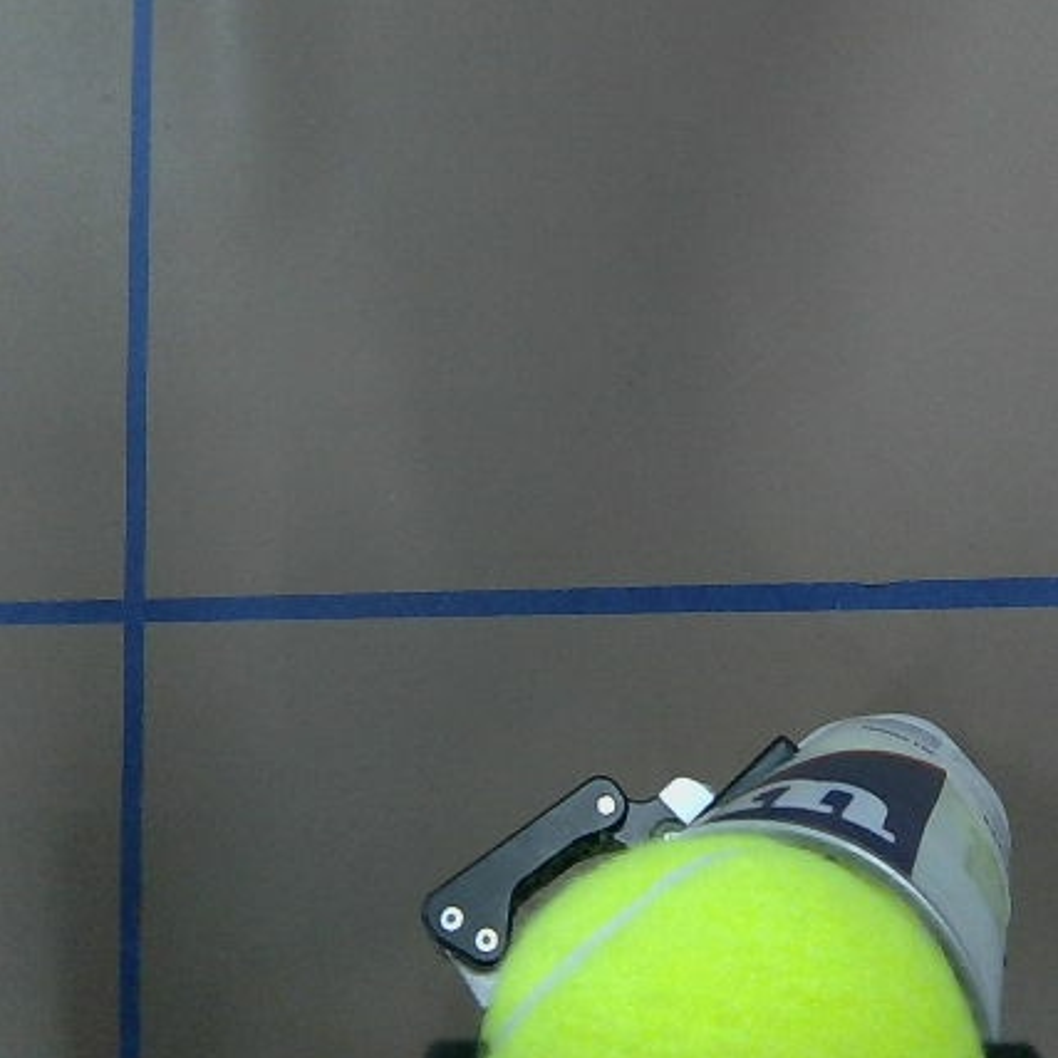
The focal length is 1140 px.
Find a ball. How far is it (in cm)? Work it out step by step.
Position in the image: (707, 947)
Endpoints: (514, 948), (940, 948)
Span in the image = 940 - 514 = 426 px
Physical span ≈ 6.0 cm
Depth = focal length * physical span / span in the image = 1140 * 6.0 / 426 = 16.1 cm
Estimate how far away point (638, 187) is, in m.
0.434
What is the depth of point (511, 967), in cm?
15.9
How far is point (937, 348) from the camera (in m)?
0.399
